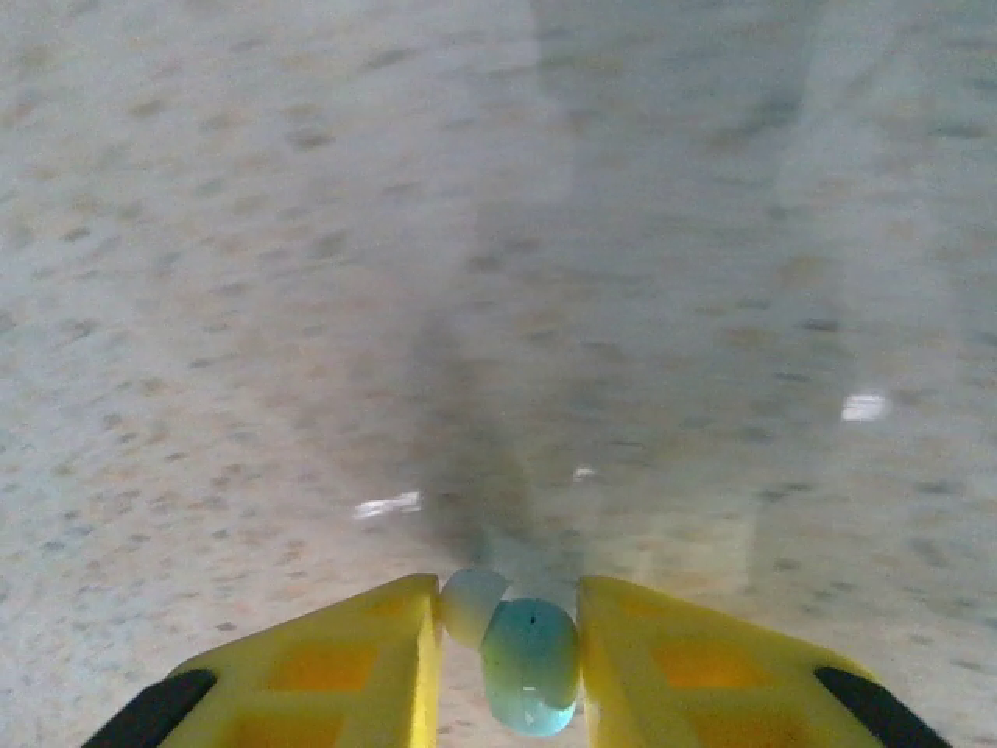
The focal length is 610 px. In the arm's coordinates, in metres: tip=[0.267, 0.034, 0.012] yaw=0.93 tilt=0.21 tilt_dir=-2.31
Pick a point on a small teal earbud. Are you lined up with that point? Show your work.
Small teal earbud: at (528, 664)
Spot straight below the gripper: (509, 606)
Offset right in the picture ≈ 0.004 m
Offset up in the picture ≈ -0.002 m
Picture right, in the arm's axes = (cos(yaw), sin(yaw)) = (cos(0.93), sin(0.93)) = (0.598, 0.802)
Picture up, in the arm's axes = (-sin(yaw), cos(yaw)) = (-0.802, 0.598)
Move = offset right · picture right + offset up · picture up = 0.004 · (0.598, 0.802) + (-0.002) · (-0.802, 0.598) = (0.004, 0.002) m
New position = tip + move = (0.267, 0.034) + (0.004, 0.002) = (0.271, 0.036) m
Distance to move = √(0.004² + 0.002²) = 0.004 m
Lined up (within 0.02 m)? 0.004 < 0.02, so yes
